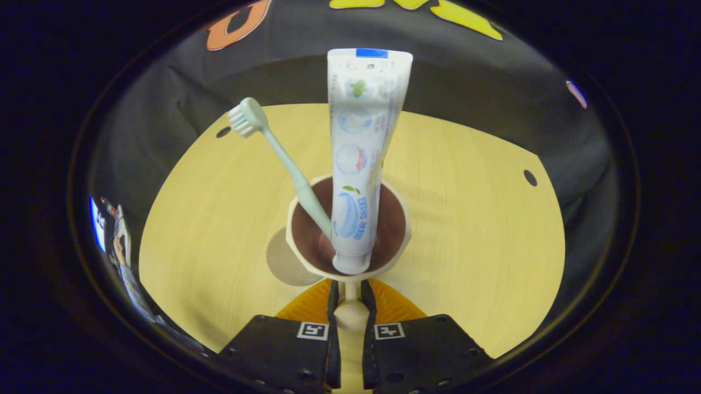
- point x=418, y=121 → point x=464, y=150 length (inches): 5
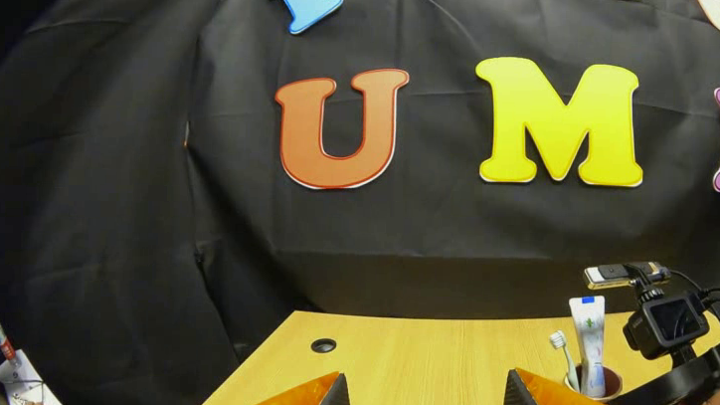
- point x=378, y=166 → point x=623, y=259 length (inches): 23
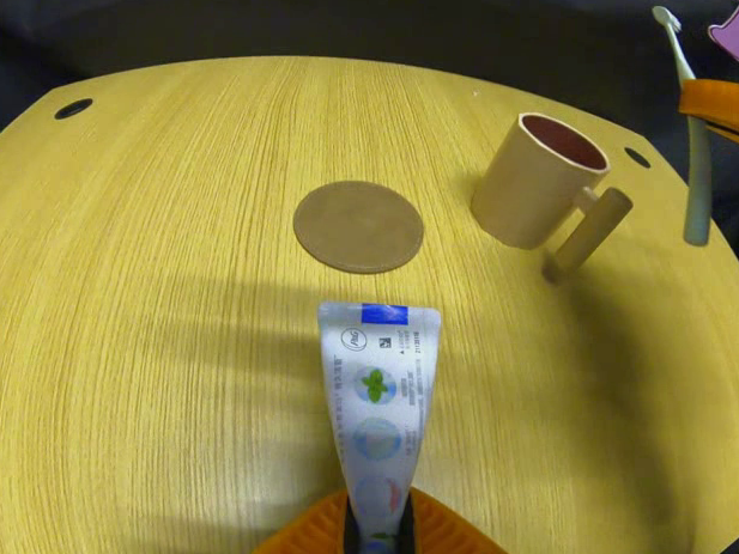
- point x=379, y=525 → point x=306, y=535 length (inches): 1
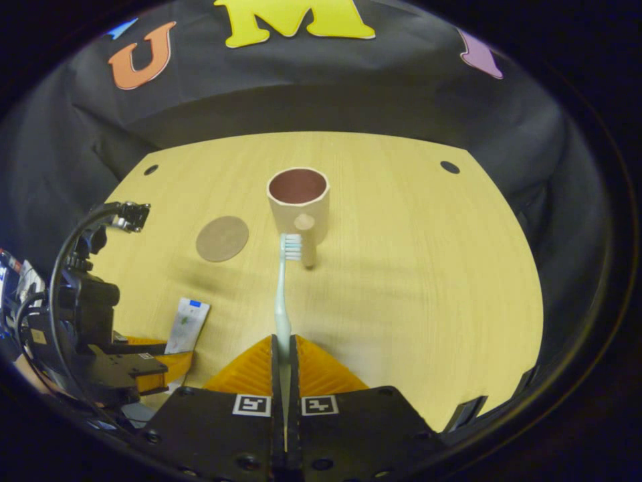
- point x=362, y=219 → point x=398, y=308 length (inches): 7
